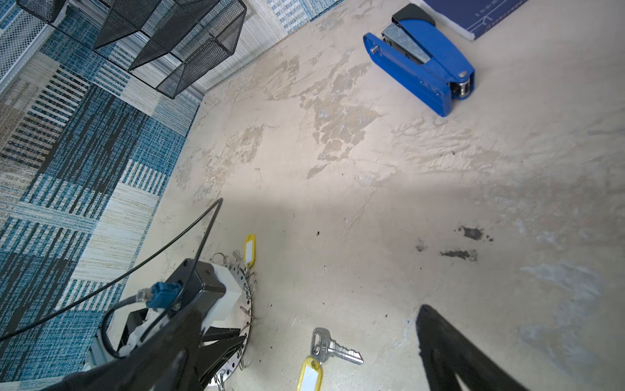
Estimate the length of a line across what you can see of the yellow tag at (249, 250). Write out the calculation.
True span ≈ 4.4 cm
Opposite edges: (248, 266), (251, 234)
Span in pixels = √((251 - 248)² + (266 - 234)²) = 32 px
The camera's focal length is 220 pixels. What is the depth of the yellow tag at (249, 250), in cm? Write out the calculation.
Distance from the camera = focal length × true span / span in pixels = 220 × 4.4 / 32 = 30.3 cm
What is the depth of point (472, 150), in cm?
18.9
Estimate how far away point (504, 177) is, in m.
0.170
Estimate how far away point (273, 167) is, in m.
0.357
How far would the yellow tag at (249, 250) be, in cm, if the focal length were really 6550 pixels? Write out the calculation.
Distance from the camera = focal length × true span / span in pixels = 6550 × 4.4 / 32 = 900.6 cm
